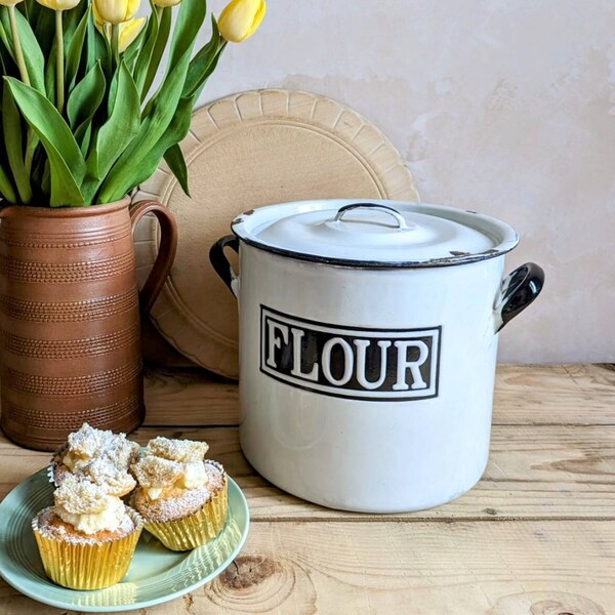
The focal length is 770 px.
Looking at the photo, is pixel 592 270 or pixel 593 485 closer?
pixel 593 485

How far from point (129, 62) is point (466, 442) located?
45cm

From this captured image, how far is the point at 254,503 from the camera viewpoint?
0.67 metres

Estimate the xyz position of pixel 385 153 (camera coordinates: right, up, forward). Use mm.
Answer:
(88, 173, 857)

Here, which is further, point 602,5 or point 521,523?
point 602,5

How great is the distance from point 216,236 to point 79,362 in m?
0.23

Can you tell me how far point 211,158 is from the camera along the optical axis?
0.85 meters

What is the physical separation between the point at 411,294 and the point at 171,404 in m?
0.37

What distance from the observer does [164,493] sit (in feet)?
1.90

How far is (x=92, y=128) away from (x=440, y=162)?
1.31ft

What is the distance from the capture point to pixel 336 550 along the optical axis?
61 centimetres

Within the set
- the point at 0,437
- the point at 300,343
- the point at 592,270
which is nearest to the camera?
the point at 300,343

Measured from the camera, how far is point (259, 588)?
22.2 inches

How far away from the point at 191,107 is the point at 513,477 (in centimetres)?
45

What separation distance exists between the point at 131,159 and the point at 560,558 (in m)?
0.49

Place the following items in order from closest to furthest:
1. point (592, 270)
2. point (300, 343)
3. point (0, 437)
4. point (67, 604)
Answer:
1. point (67, 604)
2. point (300, 343)
3. point (0, 437)
4. point (592, 270)

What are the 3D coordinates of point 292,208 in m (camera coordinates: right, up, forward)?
(-0.01, 0.10, 0.74)

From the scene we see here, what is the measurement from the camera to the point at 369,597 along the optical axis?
0.56 metres

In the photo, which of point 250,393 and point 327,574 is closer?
point 327,574

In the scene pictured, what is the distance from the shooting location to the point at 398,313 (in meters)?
0.59

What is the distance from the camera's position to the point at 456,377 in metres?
0.63

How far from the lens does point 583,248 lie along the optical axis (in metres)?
0.92

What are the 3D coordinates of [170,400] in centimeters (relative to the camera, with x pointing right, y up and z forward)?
(-15, -10, 86)
